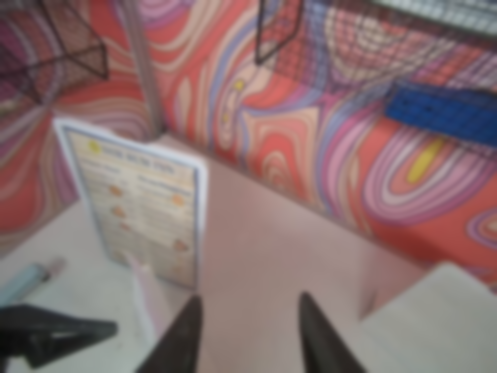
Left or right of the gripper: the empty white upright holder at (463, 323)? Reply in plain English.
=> The answer is right.
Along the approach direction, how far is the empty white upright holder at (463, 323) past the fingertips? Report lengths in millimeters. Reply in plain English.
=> Around 141 mm to go.
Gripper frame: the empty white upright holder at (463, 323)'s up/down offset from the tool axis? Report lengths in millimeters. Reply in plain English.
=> That's 233 mm down, gripper frame.
